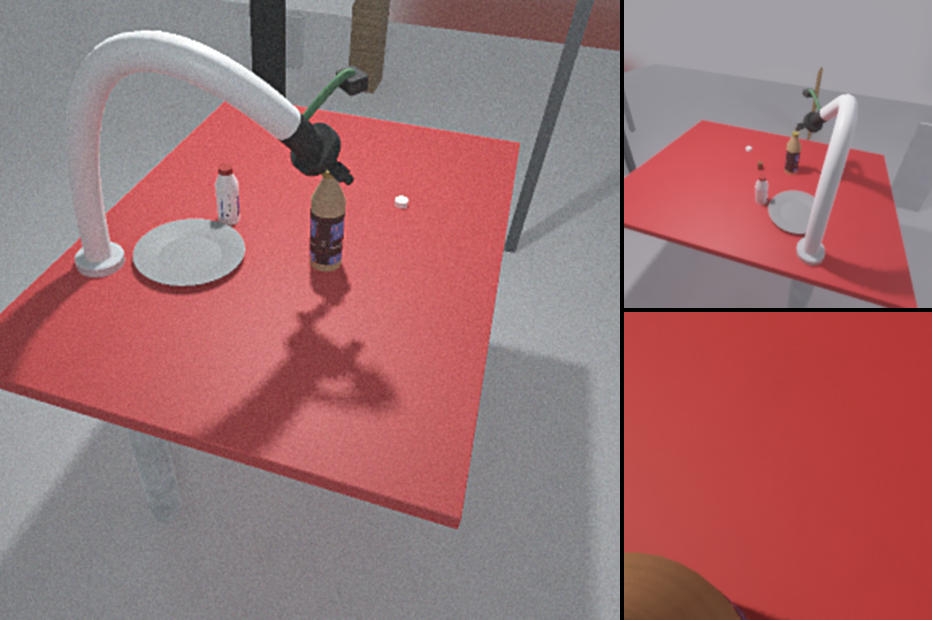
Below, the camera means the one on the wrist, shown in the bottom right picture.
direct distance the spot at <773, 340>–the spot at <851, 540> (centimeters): 10
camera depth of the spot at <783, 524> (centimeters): 36
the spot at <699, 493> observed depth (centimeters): 36
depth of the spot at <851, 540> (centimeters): 36
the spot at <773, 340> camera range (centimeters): 38
